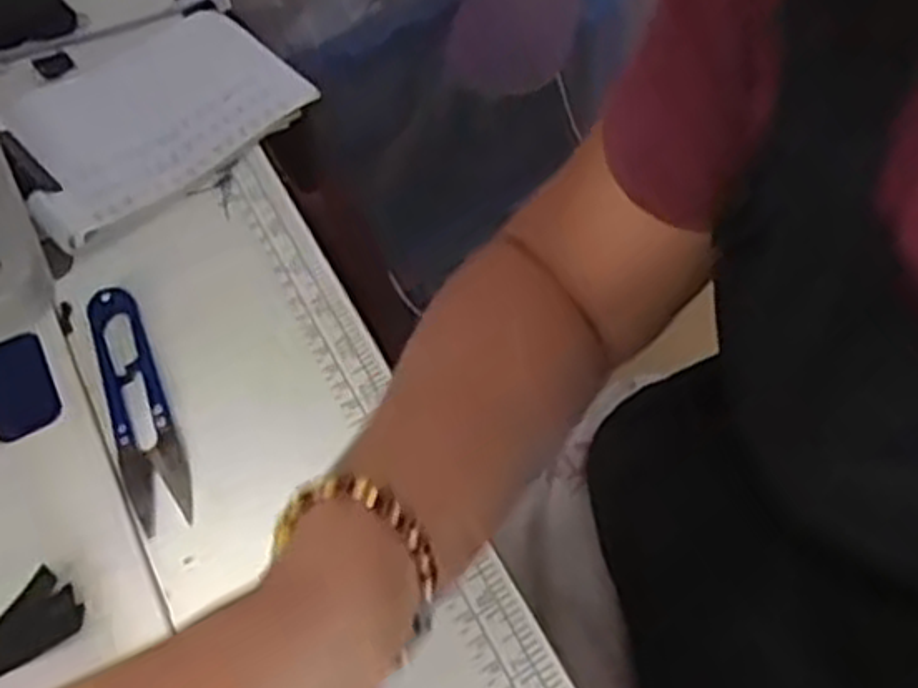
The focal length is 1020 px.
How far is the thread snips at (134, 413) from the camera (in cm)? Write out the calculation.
Edge pixels: (90, 299), (154, 536)
True span ≈ 10.7 cm
Apparent span = √((154 − 90)² + (536 − 299)²) = 245 px
Distance from the camera = focal length × true span ÷ apparent span = 1020 × 10.7 ÷ 245 = 44.5 cm
